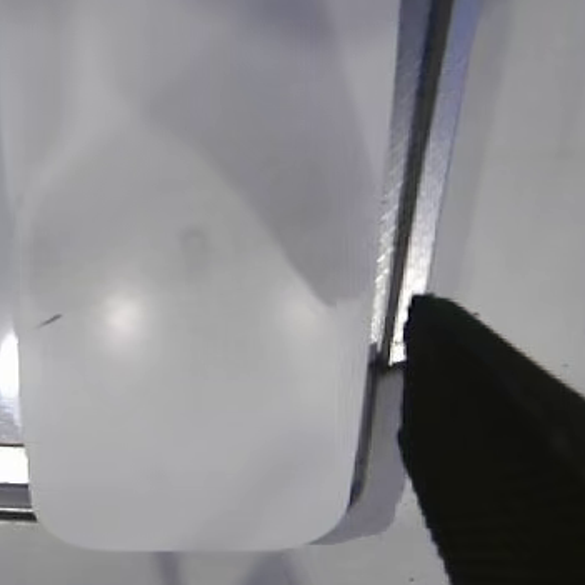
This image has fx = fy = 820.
L/R offset to the eraser: 0.5 cm to the right
axial distance tip to the eraser: 1.7 cm
the eraser above/below tool axis (wrist cam): 1.8 cm up
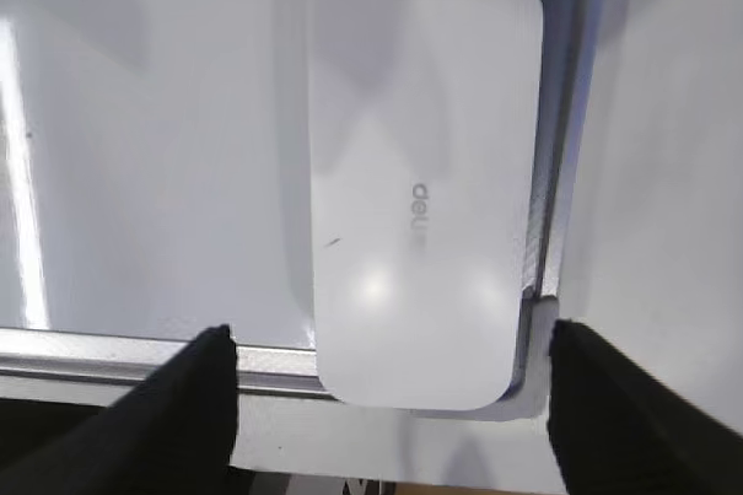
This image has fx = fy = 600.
L/R offset to the white eraser at [416, 195]: 0.8 cm to the right
axial distance tip to the white eraser at [416, 195]: 5.5 cm
the white eraser at [416, 195] above/below tool axis (wrist cam): 1.5 cm up
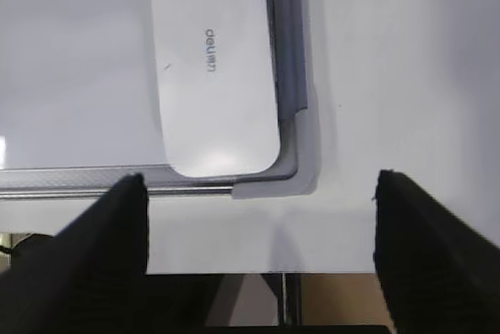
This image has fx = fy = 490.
L/R offset to the white eraser at [213, 54]: 2.1 cm to the left
axial distance tip to the white eraser at [213, 54]: 14.2 cm
